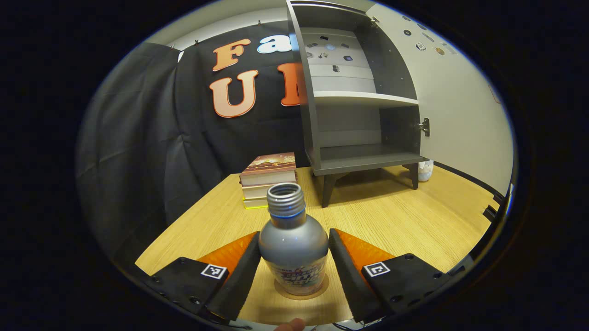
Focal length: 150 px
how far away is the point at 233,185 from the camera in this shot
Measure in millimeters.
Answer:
667
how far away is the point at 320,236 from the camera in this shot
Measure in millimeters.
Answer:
112
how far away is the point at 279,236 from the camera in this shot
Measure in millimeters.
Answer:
104
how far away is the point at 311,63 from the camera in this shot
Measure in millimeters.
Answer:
514
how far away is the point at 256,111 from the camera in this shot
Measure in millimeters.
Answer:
757
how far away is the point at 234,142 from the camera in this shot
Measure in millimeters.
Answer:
829
